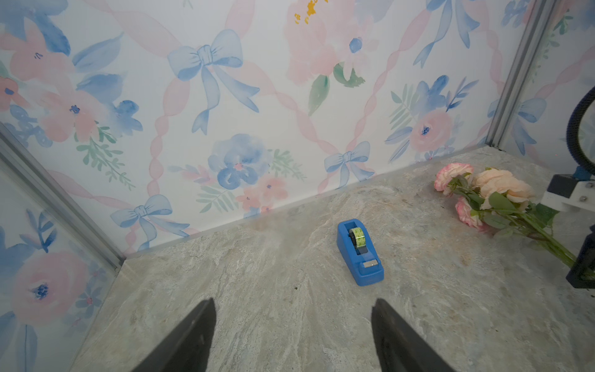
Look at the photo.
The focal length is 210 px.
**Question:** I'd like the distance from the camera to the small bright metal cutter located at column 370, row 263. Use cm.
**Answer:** 36.7 centimetres

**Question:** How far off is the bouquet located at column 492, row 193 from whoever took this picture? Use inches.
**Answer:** 16.0 inches

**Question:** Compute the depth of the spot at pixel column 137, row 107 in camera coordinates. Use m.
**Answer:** 0.415 metres

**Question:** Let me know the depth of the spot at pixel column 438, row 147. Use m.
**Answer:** 0.664 metres

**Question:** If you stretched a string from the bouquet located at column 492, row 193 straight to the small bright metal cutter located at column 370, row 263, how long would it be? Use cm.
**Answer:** 28.1 centimetres

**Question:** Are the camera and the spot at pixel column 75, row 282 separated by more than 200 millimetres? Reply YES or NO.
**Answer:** YES

